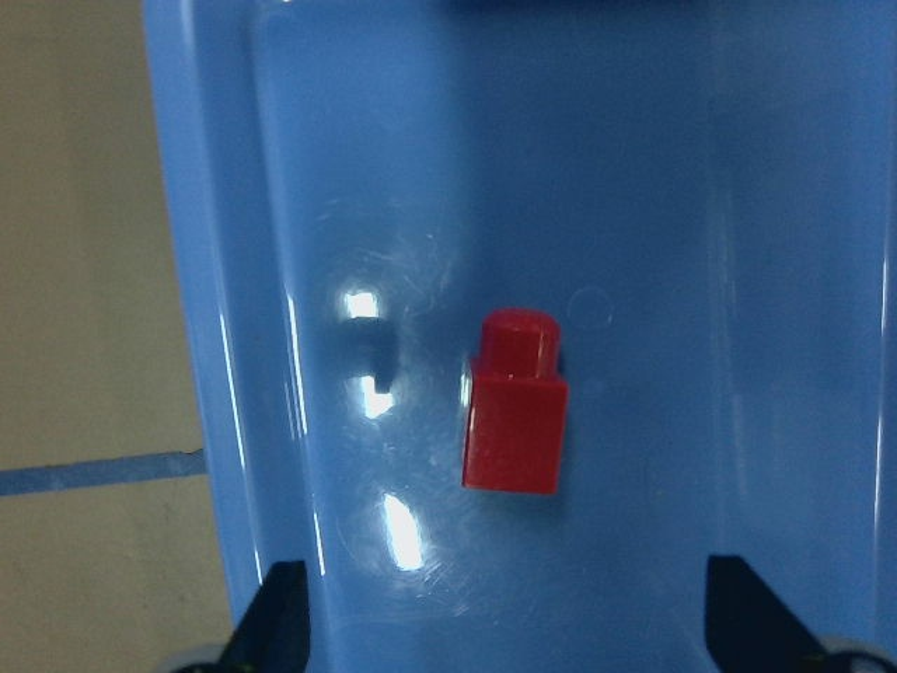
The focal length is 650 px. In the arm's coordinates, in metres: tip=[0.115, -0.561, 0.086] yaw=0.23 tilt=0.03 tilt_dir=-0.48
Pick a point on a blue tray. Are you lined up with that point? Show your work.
Blue tray: at (655, 174)
Spot straight below the gripper: (487, 495)
Offset right in the image ≈ 0.062 m
Offset up in the image ≈ 0.104 m
Image right, in the arm's axes = (cos(yaw), sin(yaw)) = (cos(0.23), sin(0.23)) = (0.974, 0.228)
Image up, in the arm's axes = (-sin(yaw), cos(yaw)) = (-0.228, 0.974)
Move = offset right × image right + offset up × image up = 0.062 × (0.974, 0.228) + 0.104 × (-0.228, 0.974) = (0.037, 0.115) m
New position = tip + move = (0.115, -0.561) + (0.037, 0.115) = (0.152, -0.446) m
Length of the move = √(0.037² + 0.115²) = 0.121 m
Lined up (within 0.02 m)? 0.121 ≥ 0.02, so no
